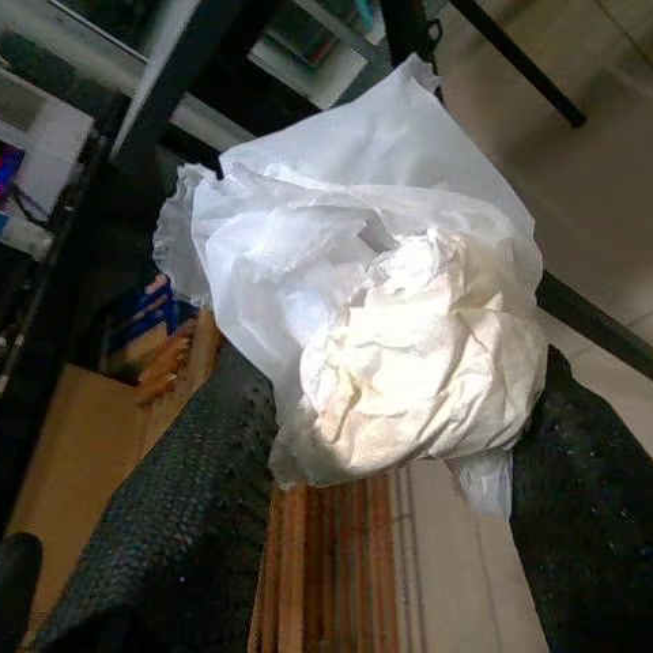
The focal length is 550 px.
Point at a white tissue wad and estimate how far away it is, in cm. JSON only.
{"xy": [361, 255], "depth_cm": 7.9}
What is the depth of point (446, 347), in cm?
6.9
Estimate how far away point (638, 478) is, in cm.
6.5
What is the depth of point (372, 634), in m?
0.914
